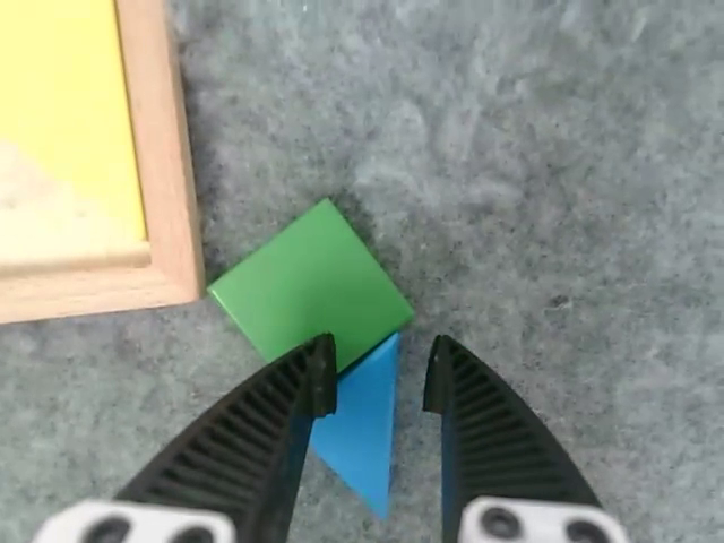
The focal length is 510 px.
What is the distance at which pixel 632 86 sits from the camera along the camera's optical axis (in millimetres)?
130

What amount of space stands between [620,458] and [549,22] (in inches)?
4.57

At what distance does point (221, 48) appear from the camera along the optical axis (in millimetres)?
122

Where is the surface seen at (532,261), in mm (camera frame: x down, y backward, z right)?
(-3, -132, 42)

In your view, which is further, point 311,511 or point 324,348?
point 311,511

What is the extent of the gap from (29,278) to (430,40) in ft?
0.355

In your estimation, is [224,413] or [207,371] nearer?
[224,413]

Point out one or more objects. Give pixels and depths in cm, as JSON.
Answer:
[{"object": "green square", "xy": [308, 282], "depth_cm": 12.0}]

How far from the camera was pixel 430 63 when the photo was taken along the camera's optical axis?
0.125 m

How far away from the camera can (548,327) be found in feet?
0.441

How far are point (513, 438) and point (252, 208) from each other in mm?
79

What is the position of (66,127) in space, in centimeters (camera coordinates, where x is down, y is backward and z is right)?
(-3.2, -11.1, -6.7)

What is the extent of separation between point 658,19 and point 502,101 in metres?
0.045

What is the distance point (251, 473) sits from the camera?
0.084m

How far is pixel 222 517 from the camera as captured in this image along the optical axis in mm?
73

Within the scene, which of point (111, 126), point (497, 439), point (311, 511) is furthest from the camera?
point (311, 511)

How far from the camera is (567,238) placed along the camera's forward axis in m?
0.132

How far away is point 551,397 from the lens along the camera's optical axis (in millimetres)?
137
